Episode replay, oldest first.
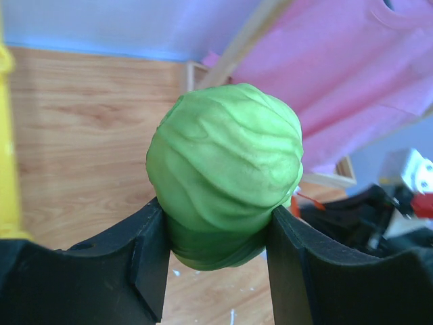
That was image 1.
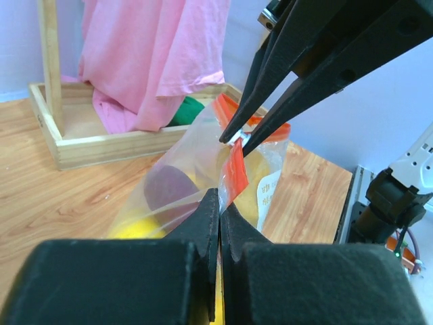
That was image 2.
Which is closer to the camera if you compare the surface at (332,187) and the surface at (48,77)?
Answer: the surface at (48,77)
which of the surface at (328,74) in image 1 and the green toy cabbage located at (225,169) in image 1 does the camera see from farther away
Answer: the surface at (328,74) in image 1
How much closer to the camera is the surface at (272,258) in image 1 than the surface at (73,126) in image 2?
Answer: 43.0 centimeters
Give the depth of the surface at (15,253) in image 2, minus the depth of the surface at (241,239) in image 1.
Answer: 19.8 centimeters
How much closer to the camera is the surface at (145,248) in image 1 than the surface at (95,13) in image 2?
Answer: 44.3 centimeters
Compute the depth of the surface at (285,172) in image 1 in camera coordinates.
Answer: 11.0 centimeters
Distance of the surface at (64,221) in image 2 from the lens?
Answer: 36.8 centimeters
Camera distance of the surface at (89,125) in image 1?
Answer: 49.4 centimeters
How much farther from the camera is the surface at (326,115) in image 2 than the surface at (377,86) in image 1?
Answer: 36.2 centimeters
